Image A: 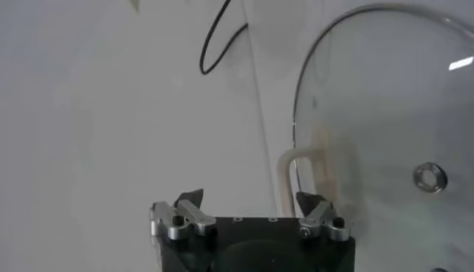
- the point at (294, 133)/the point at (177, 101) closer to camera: the point at (294, 133)
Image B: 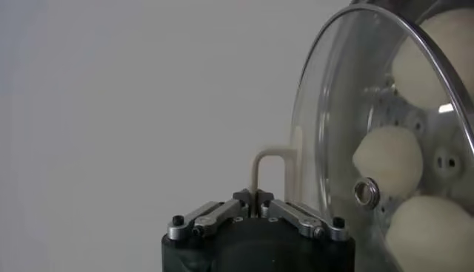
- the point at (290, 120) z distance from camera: 49.6 centimeters
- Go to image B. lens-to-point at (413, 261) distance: 19.0 centimeters
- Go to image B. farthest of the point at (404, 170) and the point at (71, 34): the point at (71, 34)
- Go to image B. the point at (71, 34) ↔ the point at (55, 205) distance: 35.8 centimeters
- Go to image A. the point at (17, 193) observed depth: 48.6 centimeters
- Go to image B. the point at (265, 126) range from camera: 49.4 centimeters
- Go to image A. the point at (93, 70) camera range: 50.5 centimeters
